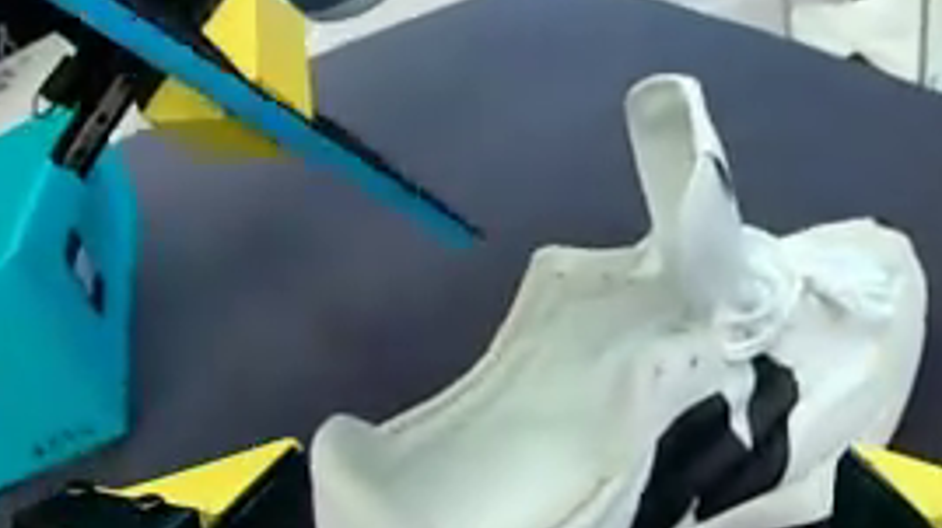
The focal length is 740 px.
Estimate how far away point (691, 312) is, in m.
0.238
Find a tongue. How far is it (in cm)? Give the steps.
Position in the image: (674, 138)
Edge pixels: (665, 74), (711, 311)
Apparent size = √((711 − 665)² + (311 − 74)²) = 241 px
Physical size ≈ 8.0 cm
Distance = focal length × physical size ÷ apparent size = 740 × 8.0 ÷ 241 = 24.6 cm
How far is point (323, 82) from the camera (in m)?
0.886
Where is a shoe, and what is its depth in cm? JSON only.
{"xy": [667, 400], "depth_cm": 22.4}
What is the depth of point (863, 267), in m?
0.299
